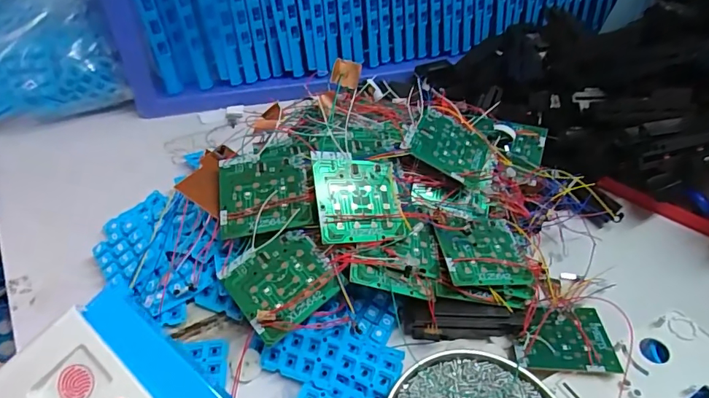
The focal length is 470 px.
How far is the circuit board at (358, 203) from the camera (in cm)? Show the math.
Opposite edges: (315, 202), (400, 202)
Physical size ~ 6.7 cm
Size in pixels = 400 - 315 = 85 px
Distance = focal length * physical size / size in pixels = 470 * 6.7 / 85 = 37.0 cm
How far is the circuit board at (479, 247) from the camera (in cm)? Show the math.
Opposite edges: (434, 228), (532, 283)
Physical size ~ 9.2 cm
Size in pixels = sqrt((532 - 434)**2 + (283 - 228)**2) = 112 px
Distance = focal length * physical size / size in pixels = 470 * 9.2 / 112 = 38.6 cm
